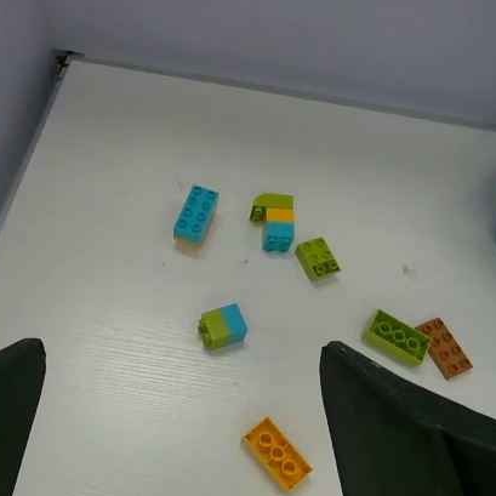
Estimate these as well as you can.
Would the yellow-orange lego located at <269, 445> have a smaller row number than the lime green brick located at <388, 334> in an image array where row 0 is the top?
no
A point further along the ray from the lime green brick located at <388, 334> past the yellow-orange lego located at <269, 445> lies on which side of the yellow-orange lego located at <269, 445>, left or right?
left
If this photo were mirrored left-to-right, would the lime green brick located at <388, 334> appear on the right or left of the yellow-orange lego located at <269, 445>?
left
